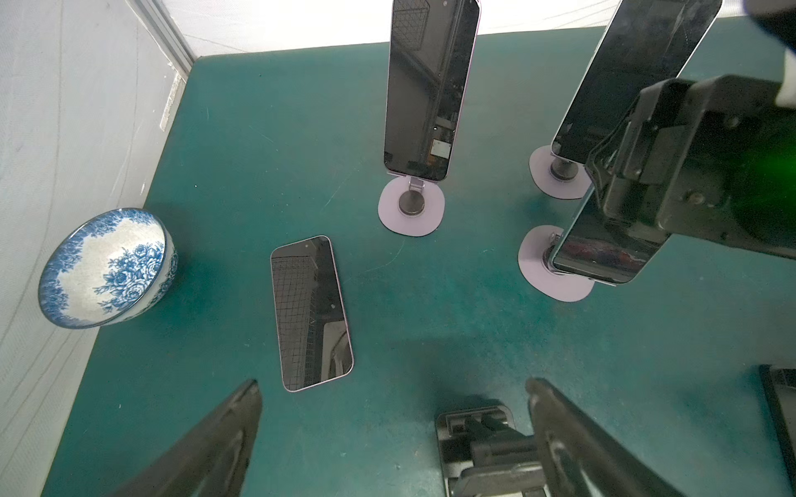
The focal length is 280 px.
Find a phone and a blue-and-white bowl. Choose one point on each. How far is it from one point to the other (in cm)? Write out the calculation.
Phone: at (316, 358), depth ~ 27.6 cm
Blue-and-white bowl: at (112, 268), depth ~ 31.5 cm
Difference in the image plane ~ 25.5 cm
Depth difference = 31.5 - 27.6 = 3.9 cm
Total distance = sqrt(difference in the image plane**2 + depth difference**2) = sqrt(25.5**2 + 3.9**2) = 25.8 cm
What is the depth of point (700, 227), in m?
0.125
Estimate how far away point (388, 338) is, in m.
0.287
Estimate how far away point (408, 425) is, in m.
0.255
